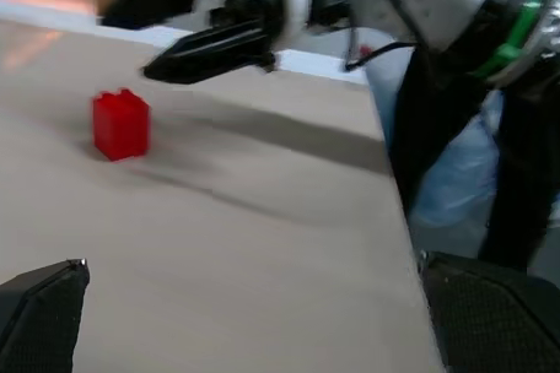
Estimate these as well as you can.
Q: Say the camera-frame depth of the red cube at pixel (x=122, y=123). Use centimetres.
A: 34 centimetres.
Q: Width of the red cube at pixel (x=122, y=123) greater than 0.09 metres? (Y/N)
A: N.
